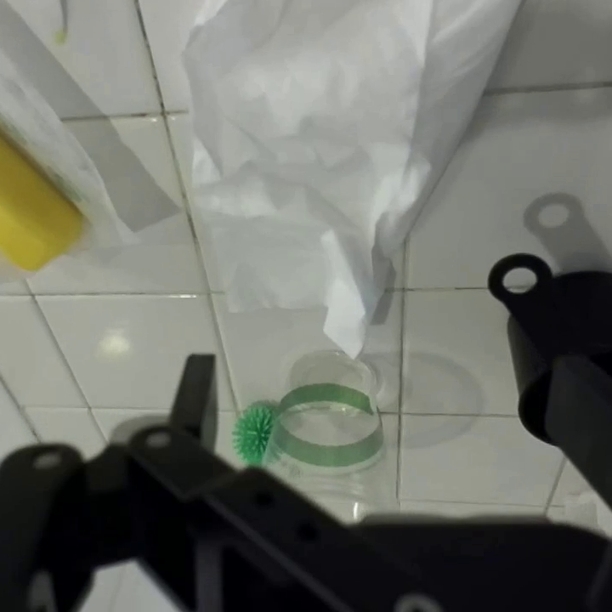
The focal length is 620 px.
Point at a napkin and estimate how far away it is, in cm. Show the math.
Pixel: (318, 153)
Opposite edges: (188, 81), (437, 178)
Size in pixels = sqrt((437 - 188)**2 + (178 - 81)**2) = 267 px
True size ~ 12.2 cm
Depth = focal length * true size / size in pixels = 620 * 12.2 / 267 = 28.3 cm
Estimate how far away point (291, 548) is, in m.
0.082
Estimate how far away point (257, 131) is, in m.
0.272
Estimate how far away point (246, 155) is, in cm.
28.4
